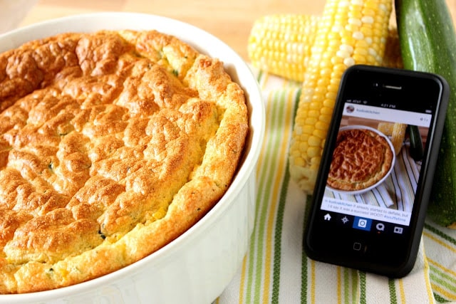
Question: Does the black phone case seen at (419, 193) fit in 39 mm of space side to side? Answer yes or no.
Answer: No

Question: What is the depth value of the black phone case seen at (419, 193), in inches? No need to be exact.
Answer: ~18 in

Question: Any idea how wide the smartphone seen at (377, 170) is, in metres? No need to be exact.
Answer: ~0.06 m

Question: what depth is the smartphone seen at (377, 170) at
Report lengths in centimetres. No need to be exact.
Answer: ~46 cm

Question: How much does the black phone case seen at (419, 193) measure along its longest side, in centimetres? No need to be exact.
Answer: ~11 cm

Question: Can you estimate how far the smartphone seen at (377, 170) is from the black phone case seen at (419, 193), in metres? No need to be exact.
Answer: ~0.03 m

